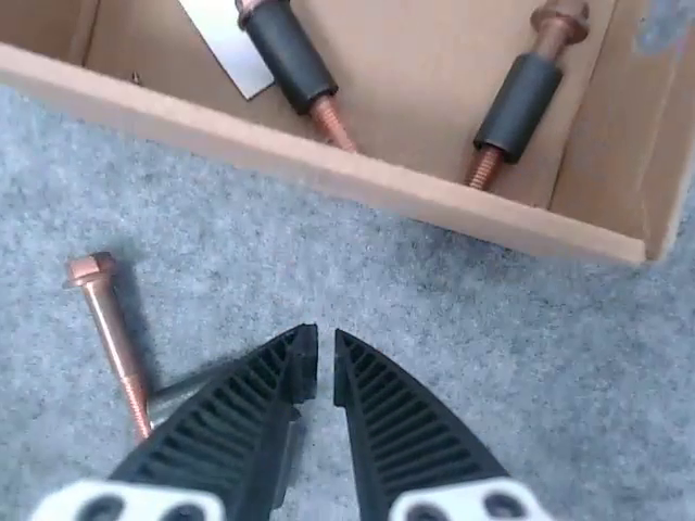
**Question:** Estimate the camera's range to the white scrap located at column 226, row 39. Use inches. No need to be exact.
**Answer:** 7 in.

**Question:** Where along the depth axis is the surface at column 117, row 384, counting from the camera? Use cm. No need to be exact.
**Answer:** 19 cm.

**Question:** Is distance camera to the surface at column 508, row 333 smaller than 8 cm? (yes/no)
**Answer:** No.

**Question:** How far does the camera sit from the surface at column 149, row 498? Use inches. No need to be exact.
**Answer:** 3 in.

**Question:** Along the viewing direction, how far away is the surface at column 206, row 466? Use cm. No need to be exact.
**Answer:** 8 cm.

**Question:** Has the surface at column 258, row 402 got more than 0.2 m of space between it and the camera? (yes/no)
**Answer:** No.

